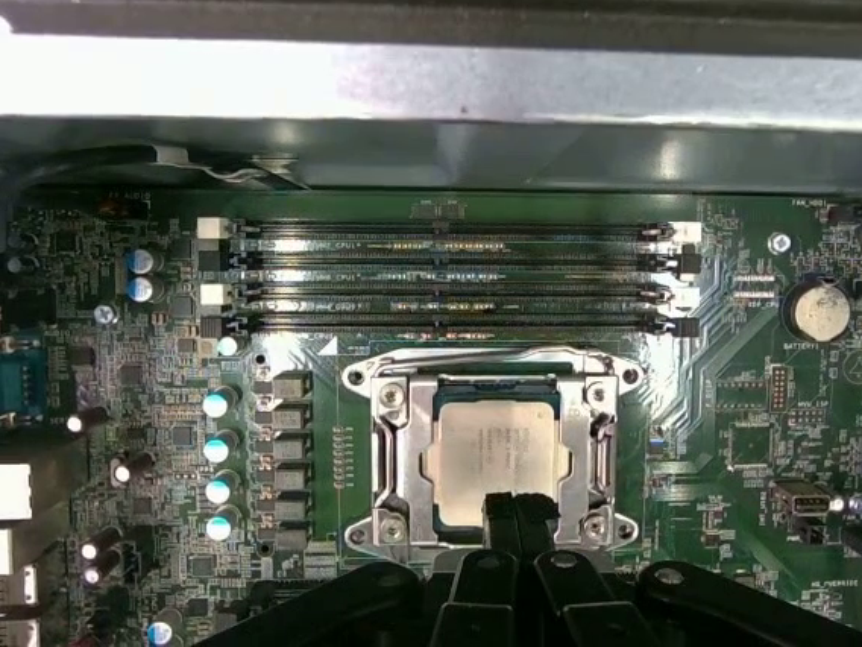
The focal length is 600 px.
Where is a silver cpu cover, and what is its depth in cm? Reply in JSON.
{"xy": [459, 438], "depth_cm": 20.0}
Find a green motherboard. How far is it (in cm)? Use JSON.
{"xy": [246, 296], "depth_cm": 19.1}
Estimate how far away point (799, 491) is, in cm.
20.7
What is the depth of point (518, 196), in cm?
20.1
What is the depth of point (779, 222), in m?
0.209
